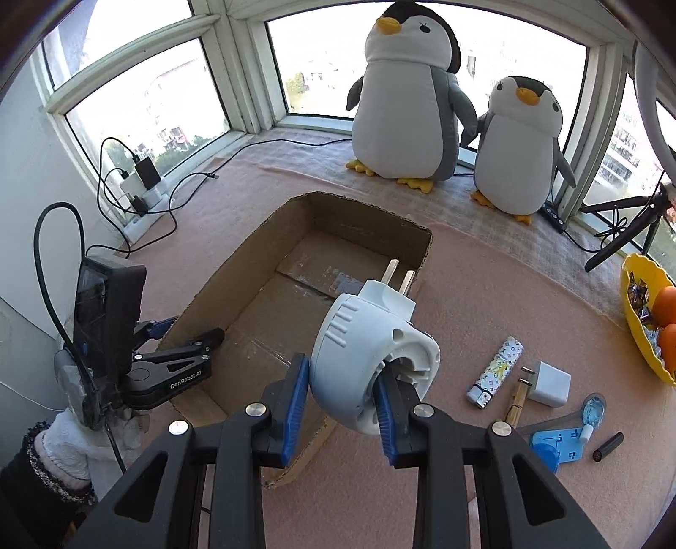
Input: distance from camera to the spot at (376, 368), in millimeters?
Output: 97 millimeters.
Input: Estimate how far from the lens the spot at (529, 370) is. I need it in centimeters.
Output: 19.8 centimeters.
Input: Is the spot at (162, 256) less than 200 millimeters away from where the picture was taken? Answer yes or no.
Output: No.
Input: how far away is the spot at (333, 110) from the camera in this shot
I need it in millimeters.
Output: 502 millimeters.
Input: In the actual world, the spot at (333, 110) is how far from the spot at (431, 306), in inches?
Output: 20.2 inches.
